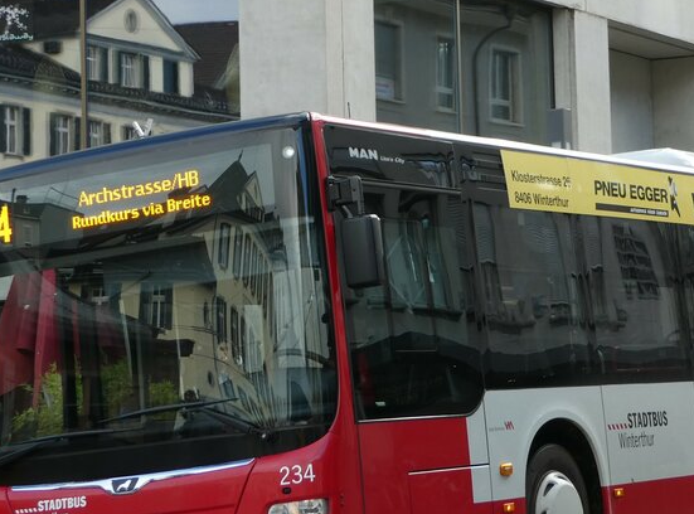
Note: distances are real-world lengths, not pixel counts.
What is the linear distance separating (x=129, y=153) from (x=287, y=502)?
2.35 meters

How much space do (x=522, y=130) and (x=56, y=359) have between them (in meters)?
14.1

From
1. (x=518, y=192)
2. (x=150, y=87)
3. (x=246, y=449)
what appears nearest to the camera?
(x=246, y=449)

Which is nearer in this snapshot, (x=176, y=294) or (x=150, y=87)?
(x=176, y=294)

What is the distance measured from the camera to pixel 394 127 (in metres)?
12.3

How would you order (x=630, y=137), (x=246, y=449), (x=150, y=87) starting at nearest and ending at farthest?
(x=246, y=449), (x=150, y=87), (x=630, y=137)

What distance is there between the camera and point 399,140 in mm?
12306

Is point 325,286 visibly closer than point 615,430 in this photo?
Yes

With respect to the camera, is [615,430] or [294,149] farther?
[615,430]

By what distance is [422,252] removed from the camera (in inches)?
484

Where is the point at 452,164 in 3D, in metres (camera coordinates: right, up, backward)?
(0.69, 0.60, -12.77)

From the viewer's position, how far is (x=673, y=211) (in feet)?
49.9

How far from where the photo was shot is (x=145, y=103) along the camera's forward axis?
21.6 metres

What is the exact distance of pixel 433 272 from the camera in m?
12.4

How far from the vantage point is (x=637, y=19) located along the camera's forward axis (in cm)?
2709

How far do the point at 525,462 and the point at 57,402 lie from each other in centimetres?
317

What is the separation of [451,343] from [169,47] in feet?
32.8

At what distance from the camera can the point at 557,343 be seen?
1345 centimetres

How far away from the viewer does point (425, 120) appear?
75.3 ft

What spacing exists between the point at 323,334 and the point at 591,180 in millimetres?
3779

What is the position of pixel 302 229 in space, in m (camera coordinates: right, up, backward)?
(-0.25, 0.16, -11.30)

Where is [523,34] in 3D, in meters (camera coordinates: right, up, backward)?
(2.25, 2.84, -24.98)

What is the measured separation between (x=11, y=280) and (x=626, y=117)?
61.0ft
